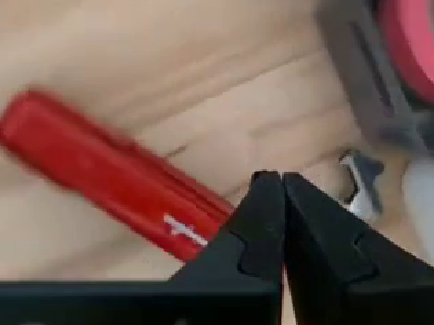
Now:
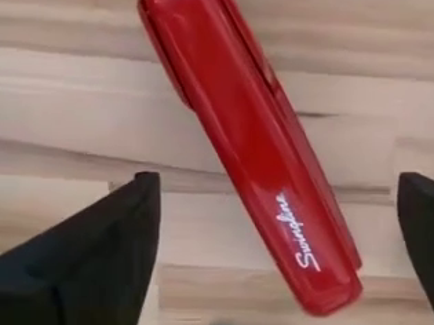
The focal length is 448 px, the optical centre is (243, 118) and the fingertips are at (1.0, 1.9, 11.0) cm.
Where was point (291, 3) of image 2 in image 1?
[119, 80]
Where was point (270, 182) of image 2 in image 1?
[156, 215]
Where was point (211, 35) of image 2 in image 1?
[57, 135]
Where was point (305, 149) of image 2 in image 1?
[179, 178]
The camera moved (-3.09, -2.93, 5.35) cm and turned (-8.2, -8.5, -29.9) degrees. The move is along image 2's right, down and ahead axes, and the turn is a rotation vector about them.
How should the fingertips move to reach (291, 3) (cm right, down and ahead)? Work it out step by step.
Same point in image 1: (119, 80)
Lens distortion: small
Without the rotation = (119, 80) rotated by (8.2, 8.5, 29.9) degrees = (234, -22)
Shift in x = 234 - 291 = -57 px
Pixels from centre = 234 - 243 = -9 px
Depth = (focal length * move right - pixels from centre * move ahead) / shift = (448 * (-3.09) - (-9) * 5.35) / (-57) = (-1384.32 - (-48.15)) / (-57) = -1336.17 / (-57) = 23.4 cm
Right of the camera = (x - centre x) * depth / focal length = (291 - 243) * 23.4 / 448 = 2.5 cm
Down from the camera = (y - centre y) * depth / focal length = (3 - 118) * 23.4 / 448 = -6.0 cm
From the fingertips = (right, down, depth) - fingertips = (2.5, -6.0, 23.4) - (1.0, 1.9, 11.0) = (1.5, -7.9, 12.4) cm
Between the fingers? no
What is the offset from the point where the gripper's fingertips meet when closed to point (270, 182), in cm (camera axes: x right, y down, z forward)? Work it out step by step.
Same point in image 1: (156, 215)
Lens distortion: small
Without the rotation = (156, 215) rotated by (8.2, 8.5, 29.9) degrees = (202, 113)
Shift in y = 113 - 182 = -69 px
Pixels from centre = 113 - 118 = -5 px
Depth = (focal length * move down - pixels from centre * move ahead) / shift = (448 * (-2.93) - (-5) * 5.35) / (-69) = (-1312.64 - (-26.75)) / (-69) = -1285.89 / (-69) = 18.6 cm
Right of the camera = (x - centre x) * depth / focal length = (270 - 243) * 18.6 / 448 = 1.1 cm
Down from the camera = (y - centre y) * depth / focal length = (182 - 118) * 18.6 / 448 = 2.7 cm
From the fingertips = (right, down, depth) - fingertips = (1.1, 2.7, 18.6) - (1.0, 1.9, 11.0) = (0.1, 0.8, 7.6) cm
Between the fingers? no
